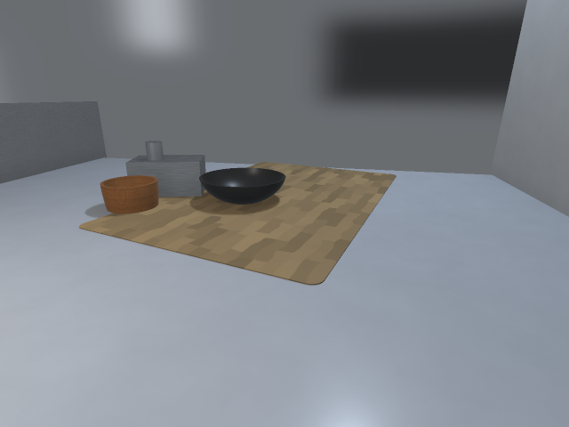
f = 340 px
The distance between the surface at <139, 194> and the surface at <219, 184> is 163 mm.
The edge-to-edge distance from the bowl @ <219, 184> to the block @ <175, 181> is 5 mm.
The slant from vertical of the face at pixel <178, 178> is 0°.
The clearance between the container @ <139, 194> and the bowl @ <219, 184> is 72 mm.
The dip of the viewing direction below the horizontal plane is 19°.
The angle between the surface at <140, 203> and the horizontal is 84°.
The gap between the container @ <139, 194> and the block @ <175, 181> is 7 mm.
